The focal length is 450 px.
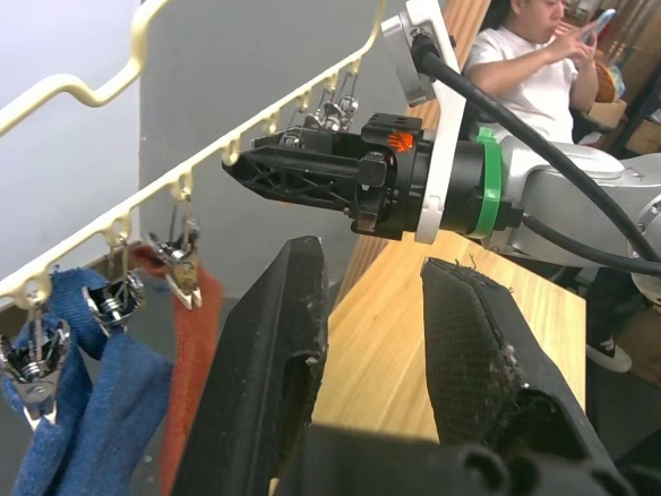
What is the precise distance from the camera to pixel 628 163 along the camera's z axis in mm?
223

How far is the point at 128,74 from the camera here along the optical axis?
128 millimetres

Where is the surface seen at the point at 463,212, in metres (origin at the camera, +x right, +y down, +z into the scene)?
(0.064, -0.017, 0.216)

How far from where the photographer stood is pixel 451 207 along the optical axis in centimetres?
21.6

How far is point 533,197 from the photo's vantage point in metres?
0.218

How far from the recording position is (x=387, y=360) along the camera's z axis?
445 millimetres

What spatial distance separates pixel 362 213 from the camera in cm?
21.5

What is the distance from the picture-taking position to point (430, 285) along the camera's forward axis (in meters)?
0.098

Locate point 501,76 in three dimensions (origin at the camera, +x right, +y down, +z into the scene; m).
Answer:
(0.385, -0.386, 0.988)

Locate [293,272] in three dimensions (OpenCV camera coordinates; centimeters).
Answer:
(-0.6, 0.4, 7.8)

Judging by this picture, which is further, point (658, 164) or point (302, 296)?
point (658, 164)

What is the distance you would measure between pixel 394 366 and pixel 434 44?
323mm

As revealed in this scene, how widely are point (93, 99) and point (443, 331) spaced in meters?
0.104

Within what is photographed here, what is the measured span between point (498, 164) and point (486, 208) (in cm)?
2.3

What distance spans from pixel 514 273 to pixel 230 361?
63.3 centimetres

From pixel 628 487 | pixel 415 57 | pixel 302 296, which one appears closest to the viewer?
pixel 628 487

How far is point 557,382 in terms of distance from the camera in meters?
0.063

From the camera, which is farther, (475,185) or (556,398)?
(475,185)

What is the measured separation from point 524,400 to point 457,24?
50.3cm

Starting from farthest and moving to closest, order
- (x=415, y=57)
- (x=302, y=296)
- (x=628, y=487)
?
1. (x=415, y=57)
2. (x=302, y=296)
3. (x=628, y=487)

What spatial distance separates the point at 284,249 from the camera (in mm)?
87

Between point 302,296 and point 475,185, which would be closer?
point 302,296

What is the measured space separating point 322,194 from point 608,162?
0.464ft
